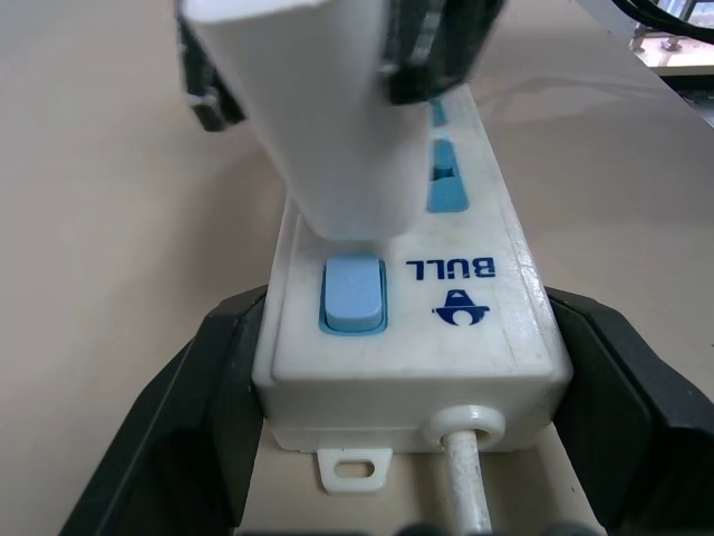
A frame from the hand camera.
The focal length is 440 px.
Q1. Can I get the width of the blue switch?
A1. 12 mm

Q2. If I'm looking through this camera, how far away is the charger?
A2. 57 mm

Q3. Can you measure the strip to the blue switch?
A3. 23 mm

